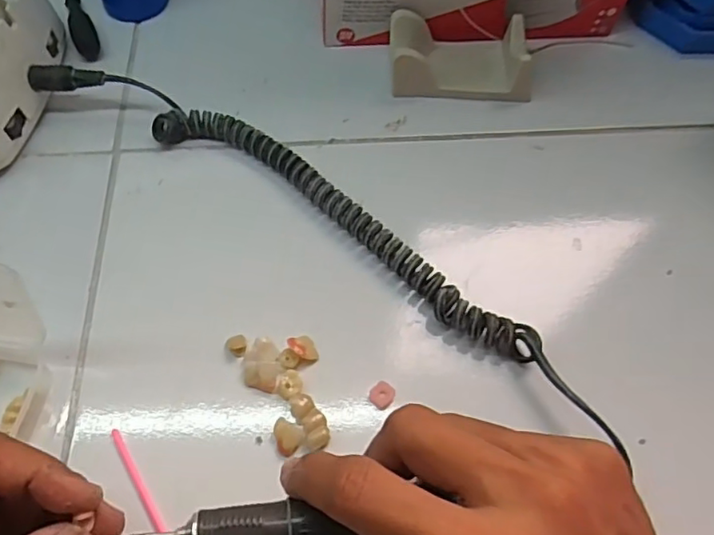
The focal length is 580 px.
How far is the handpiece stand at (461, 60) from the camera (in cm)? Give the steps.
Edges: (389, 52), (532, 58)
True size ≈ 9.4 cm
Size in pixels = √((532 − 389)² + (58 − 52)²) = 143 px
Depth = focal length × true size / size in pixels = 580 × 9.4 / 143 = 38.1 cm
